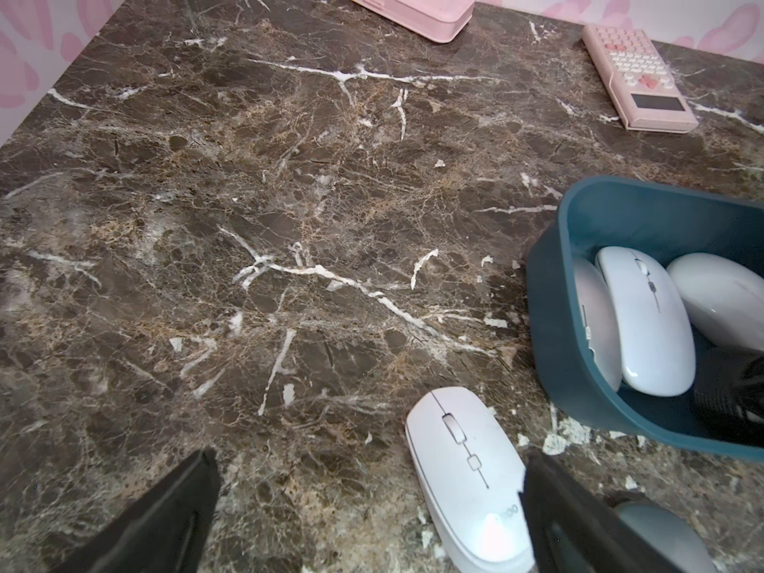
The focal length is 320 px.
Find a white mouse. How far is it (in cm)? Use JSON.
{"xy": [656, 337], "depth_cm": 22.0}
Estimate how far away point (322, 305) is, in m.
0.24
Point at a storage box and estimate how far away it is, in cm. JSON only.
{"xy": [669, 221], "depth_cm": 24.8}
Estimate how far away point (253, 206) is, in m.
0.27
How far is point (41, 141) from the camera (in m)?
0.27
